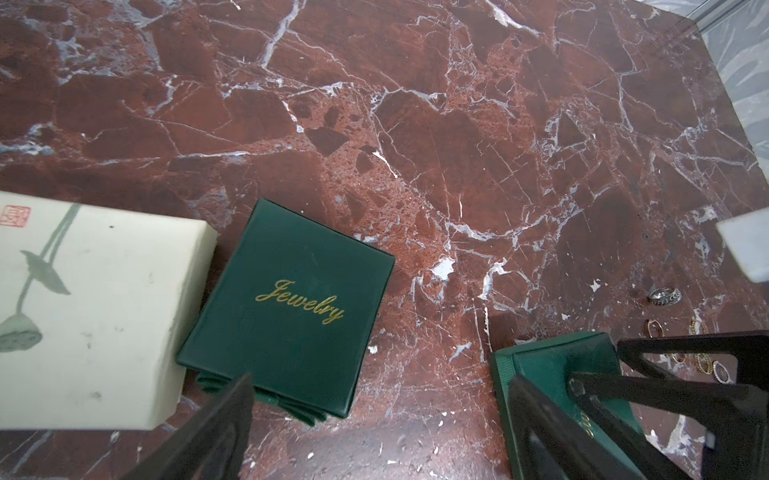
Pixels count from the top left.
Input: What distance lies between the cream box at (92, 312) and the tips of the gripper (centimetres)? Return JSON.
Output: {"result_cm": 12.8}
